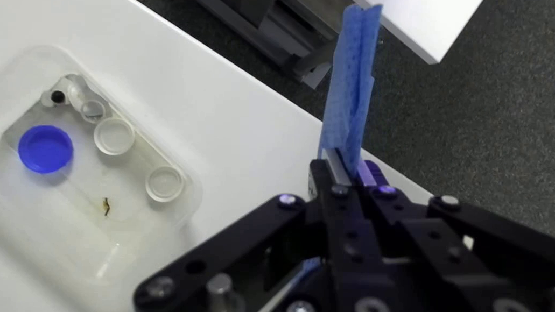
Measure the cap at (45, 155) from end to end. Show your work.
Real span ≈ 4.0 cm
Opposite edges: (45, 125), (45, 173)
Span in the image = 173 - 125 = 48 px
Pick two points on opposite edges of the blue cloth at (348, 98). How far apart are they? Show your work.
Real span ≈ 5.8 cm
Opposite edges: (340, 151), (363, 10)
Span in the image = √((363 - 340)² + (151 - 10)²) = 143 px
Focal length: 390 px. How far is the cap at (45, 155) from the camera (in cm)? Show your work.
Distance from the camera = focal length × real span / span in the image = 390 × 4.0 / 48 = 32.5 cm
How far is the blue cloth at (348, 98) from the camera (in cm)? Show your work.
Distance from the camera = focal length × real span / span in the image = 390 × 5.8 / 143 = 15.8 cm
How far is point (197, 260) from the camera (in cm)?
9.6
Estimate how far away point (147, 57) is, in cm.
34.5
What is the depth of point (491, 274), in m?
0.09
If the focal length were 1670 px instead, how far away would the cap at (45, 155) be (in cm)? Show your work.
Distance from the camera = focal length × real span / span in the image = 1670 × 4.0 / 48 = 139.2 cm
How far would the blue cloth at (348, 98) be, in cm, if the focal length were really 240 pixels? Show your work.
Distance from the camera = focal length × real span / span in the image = 240 × 5.8 / 143 = 9.7 cm
